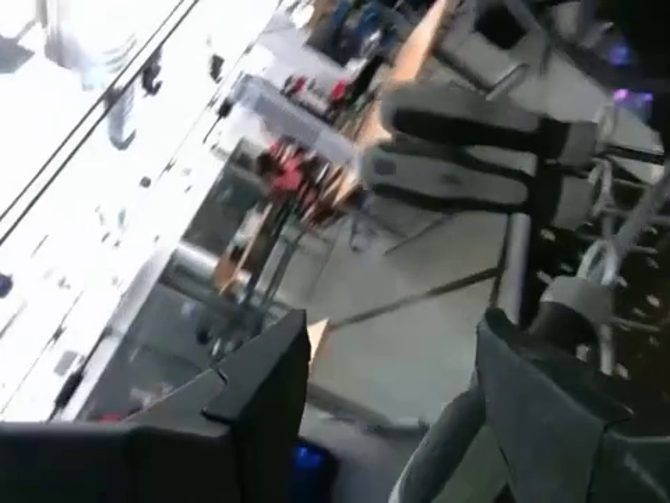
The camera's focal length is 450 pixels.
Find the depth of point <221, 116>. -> 449 cm
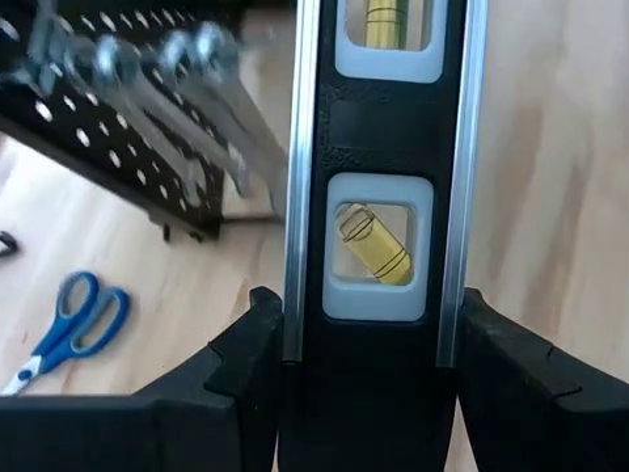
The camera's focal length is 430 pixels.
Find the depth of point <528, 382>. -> 6 cm
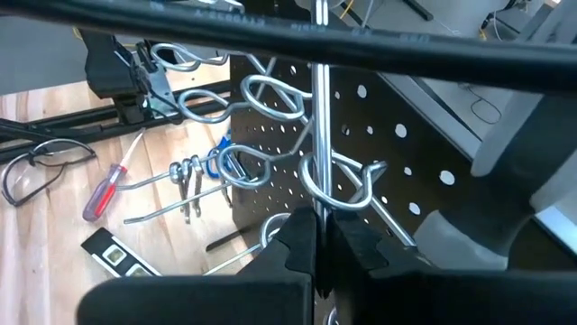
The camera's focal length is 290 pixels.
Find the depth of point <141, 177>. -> 54 cm
